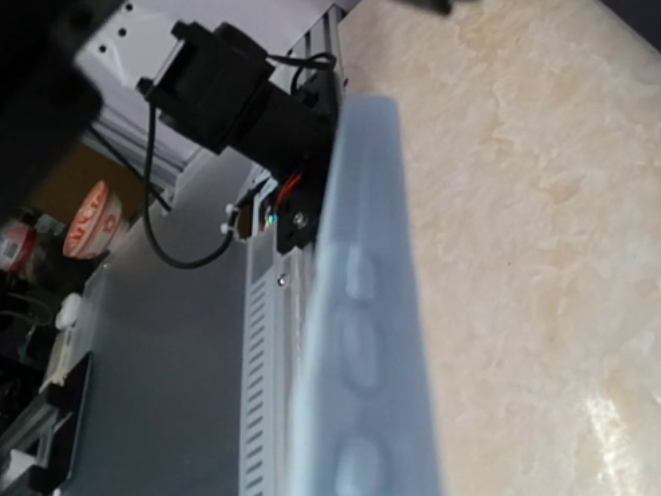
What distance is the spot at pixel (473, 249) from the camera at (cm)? The spot at pixel (473, 249) sits about 36.6 cm away.
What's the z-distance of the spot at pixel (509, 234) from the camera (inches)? 13.7 in, roughly.
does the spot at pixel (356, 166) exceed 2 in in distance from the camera yep
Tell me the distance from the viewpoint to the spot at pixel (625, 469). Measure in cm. Maybe 24.0 cm.
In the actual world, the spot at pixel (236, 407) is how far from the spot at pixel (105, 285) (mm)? They're about 473 mm apart.
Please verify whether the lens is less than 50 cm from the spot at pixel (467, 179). yep
